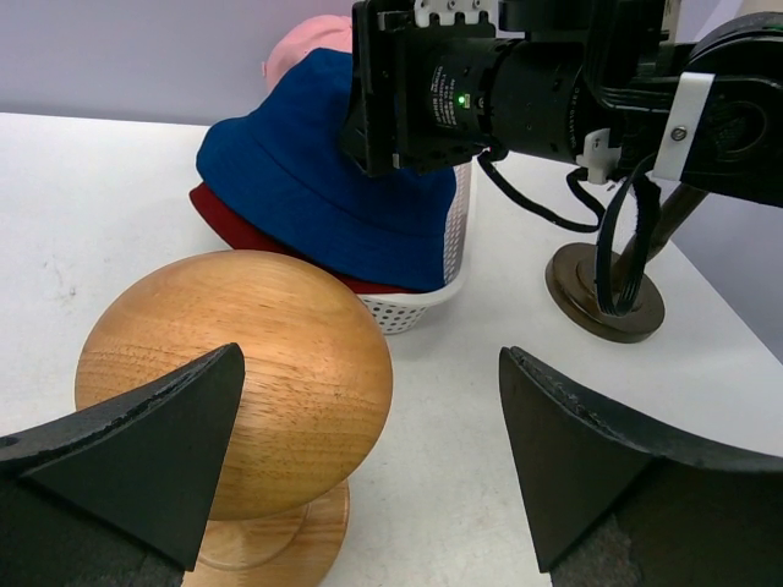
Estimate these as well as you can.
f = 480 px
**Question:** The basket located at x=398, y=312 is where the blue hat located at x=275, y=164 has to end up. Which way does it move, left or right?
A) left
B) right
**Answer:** B

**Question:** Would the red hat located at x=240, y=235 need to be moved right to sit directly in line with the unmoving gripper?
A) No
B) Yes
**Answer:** B

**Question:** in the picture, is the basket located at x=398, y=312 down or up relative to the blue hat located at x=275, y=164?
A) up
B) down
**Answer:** B

